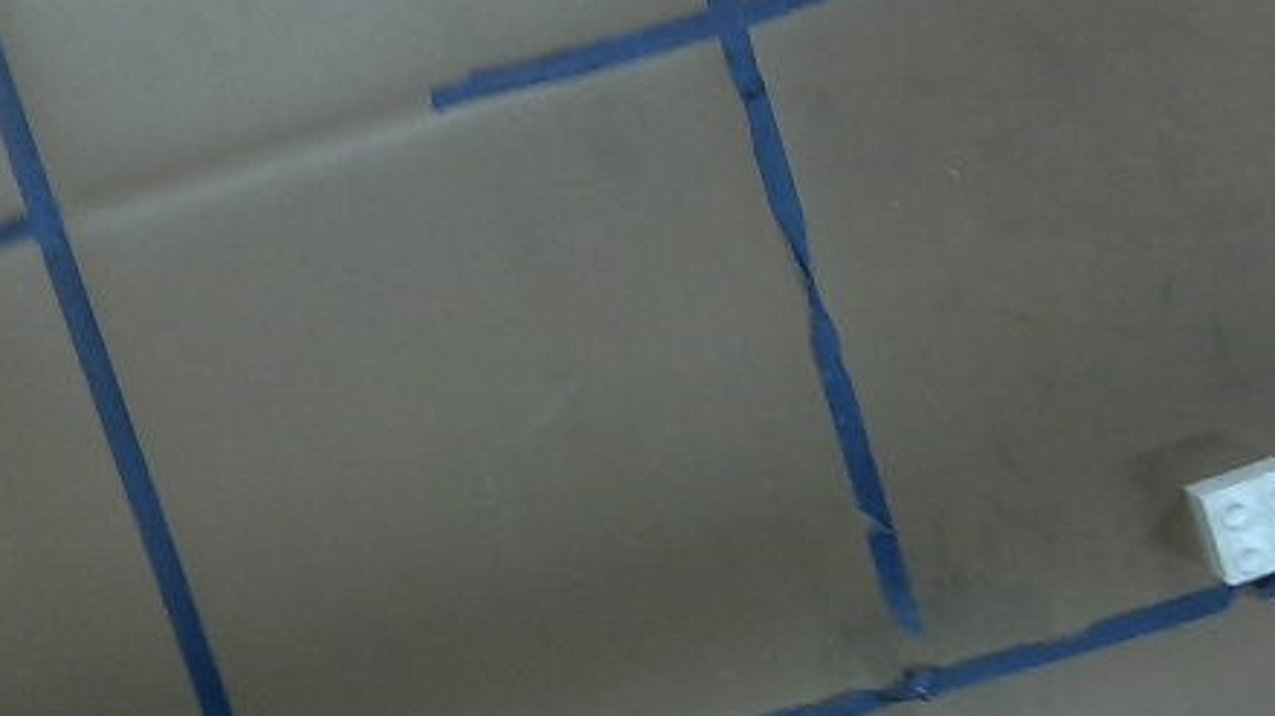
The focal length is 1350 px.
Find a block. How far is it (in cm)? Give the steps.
Position in the image: (1253, 511)
Endpoints: (1237, 468), (1272, 573)
Size in the image = sqrt((1272 - 1237)**2 + (573 - 468)**2) = 111 px
Actual size ~ 3.6 cm
Distance = focal length * actual size / size in the image = 1350 * 3.6 / 111 = 43.8 cm
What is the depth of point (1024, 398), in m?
0.46
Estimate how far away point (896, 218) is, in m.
0.45
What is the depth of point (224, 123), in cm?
44.9
